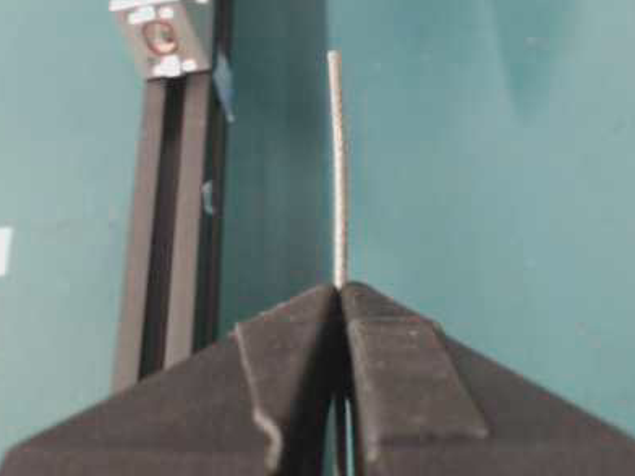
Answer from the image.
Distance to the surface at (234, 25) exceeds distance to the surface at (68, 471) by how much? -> 0.282 m
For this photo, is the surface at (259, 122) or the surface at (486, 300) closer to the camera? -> the surface at (486, 300)
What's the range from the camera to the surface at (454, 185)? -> 0.304 m
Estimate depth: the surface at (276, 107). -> 0.333 m
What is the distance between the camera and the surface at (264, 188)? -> 0.317 m
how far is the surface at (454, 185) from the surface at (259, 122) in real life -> 0.067 m
